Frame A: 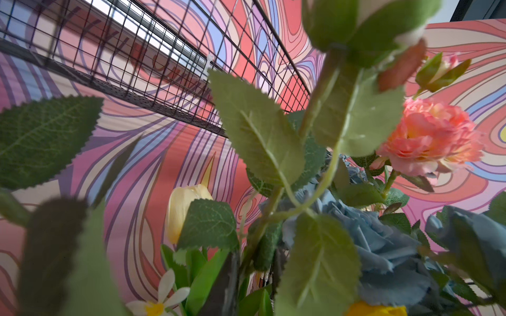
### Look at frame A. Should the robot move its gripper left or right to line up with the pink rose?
right

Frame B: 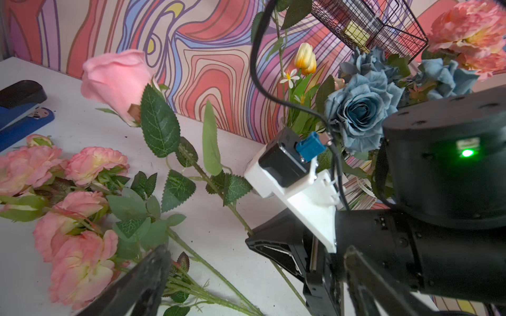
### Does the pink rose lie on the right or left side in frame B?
left

